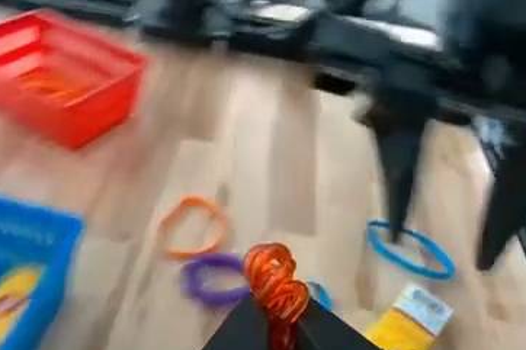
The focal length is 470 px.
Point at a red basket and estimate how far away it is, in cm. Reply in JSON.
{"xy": [50, 73], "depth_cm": 49.2}
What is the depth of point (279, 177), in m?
0.43
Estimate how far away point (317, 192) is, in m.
0.42
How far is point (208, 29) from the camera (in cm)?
57.6
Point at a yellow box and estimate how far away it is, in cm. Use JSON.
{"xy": [406, 330], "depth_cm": 31.0}
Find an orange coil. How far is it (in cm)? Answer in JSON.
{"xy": [279, 292], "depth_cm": 9.6}
